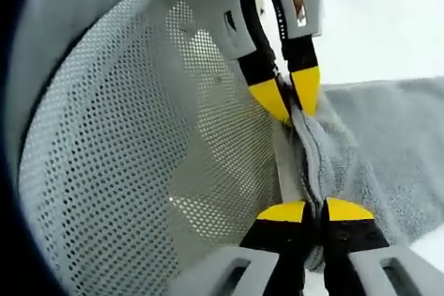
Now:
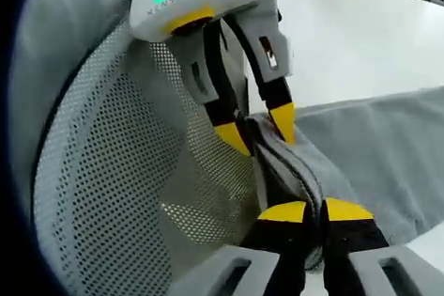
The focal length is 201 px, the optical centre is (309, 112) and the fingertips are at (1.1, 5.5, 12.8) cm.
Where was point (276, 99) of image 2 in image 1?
[300, 60]
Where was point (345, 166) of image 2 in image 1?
[372, 146]
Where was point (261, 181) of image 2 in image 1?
[287, 157]
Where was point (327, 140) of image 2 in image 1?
[353, 118]
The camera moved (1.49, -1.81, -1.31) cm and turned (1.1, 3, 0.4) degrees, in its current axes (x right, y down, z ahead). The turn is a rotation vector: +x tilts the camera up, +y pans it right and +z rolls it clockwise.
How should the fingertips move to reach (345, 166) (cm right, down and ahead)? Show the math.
In image 1: (372, 146)
Lens distortion: too large to triangulate
Depth by eye: about 20.8 cm
Right of the camera: about 3.9 cm
Down from the camera: about 5.9 cm
Offset = (right, down, depth) - fingertips = (3.9, 5.9, 20.8) - (1.1, 5.5, 12.8) = (2.8, 0.4, 8.0) cm
Would the fingertips close on that exact spot? no
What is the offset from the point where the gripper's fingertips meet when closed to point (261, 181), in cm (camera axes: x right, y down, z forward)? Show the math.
In image 1: (287, 157)
Lens distortion: too large to triangulate
Depth by eye: about 17.3 cm
Right of the camera: about -4.5 cm
Down from the camera: about 6.4 cm
Offset = (right, down, depth) - fingertips = (-4.5, 6.4, 17.3) - (1.1, 5.5, 12.8) = (-5.6, 0.9, 4.5) cm
Would the fingertips close on that exact spot? no
